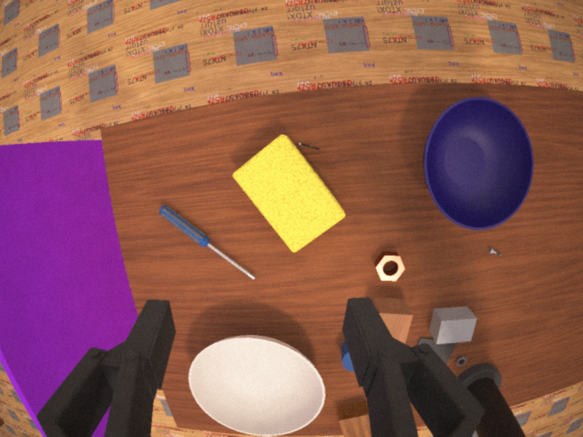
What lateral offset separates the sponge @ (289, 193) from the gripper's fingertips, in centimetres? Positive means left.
-3.4
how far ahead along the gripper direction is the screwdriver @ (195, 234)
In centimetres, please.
24.9
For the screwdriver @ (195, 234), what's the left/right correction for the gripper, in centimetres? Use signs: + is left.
7.9
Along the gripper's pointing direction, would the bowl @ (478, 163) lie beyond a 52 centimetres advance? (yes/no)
No.
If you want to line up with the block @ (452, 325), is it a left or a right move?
right
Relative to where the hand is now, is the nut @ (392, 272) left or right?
right
